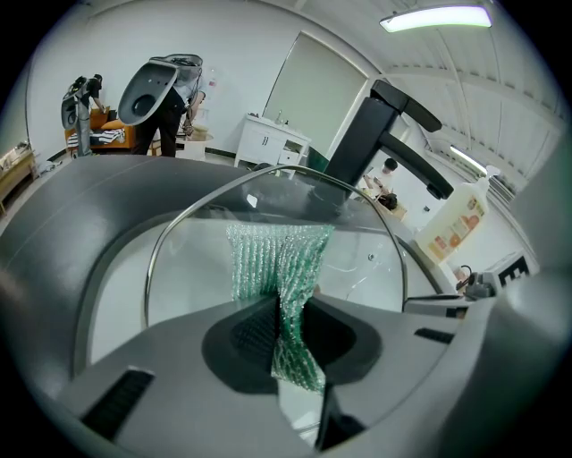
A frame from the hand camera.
Q1. Give the depth of point (286, 346) relative to the camera. Use cm. Answer in JSON.
A1. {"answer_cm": 8.8}

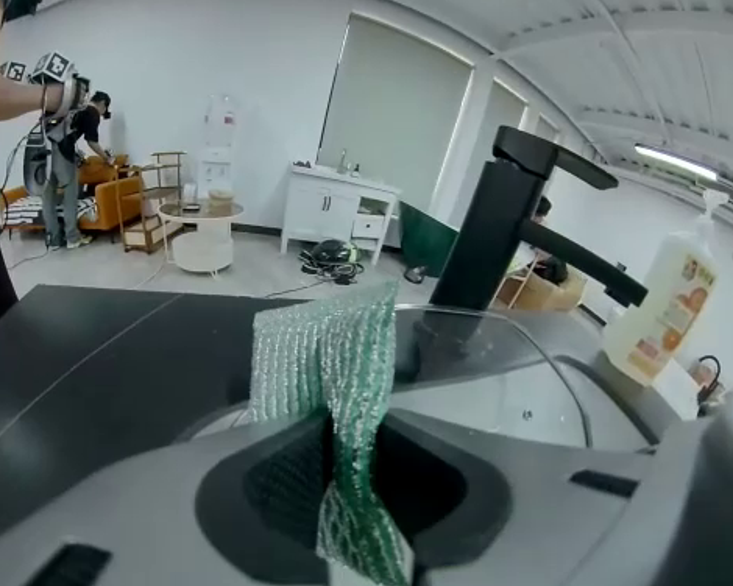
Q2. Give the depth of point (440, 194) relative to the camera. Use cm. Answer in JSON.
A2. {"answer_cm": 275.4}

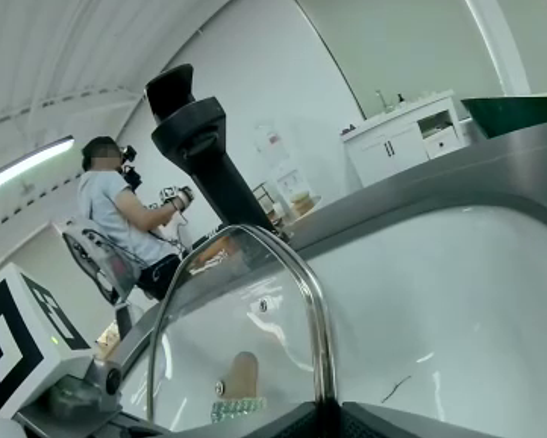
Q3. Give the depth of point (437, 409) relative to the camera. Use cm. Answer in JSON.
A3. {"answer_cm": 10.1}

